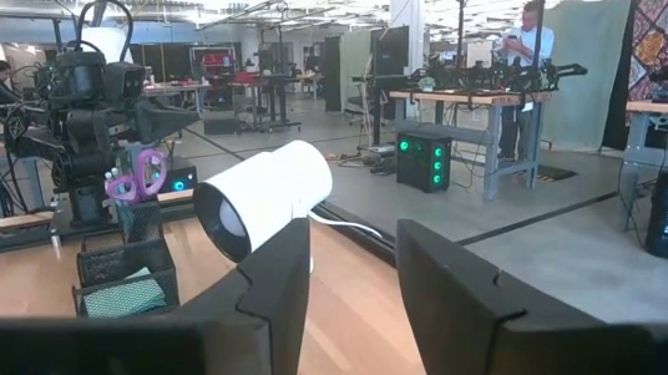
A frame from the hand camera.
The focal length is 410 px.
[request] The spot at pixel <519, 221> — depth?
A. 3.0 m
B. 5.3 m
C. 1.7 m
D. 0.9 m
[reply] A. 3.0 m
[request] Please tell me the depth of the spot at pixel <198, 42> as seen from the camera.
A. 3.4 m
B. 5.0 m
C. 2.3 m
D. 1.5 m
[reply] B. 5.0 m
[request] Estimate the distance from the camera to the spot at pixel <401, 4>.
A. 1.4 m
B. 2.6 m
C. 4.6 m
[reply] C. 4.6 m
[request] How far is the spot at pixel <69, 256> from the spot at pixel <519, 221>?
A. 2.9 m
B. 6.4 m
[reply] A. 2.9 m
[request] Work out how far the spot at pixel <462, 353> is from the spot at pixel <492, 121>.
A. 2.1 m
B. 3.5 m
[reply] B. 3.5 m
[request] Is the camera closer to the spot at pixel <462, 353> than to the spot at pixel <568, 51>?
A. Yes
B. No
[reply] A. Yes
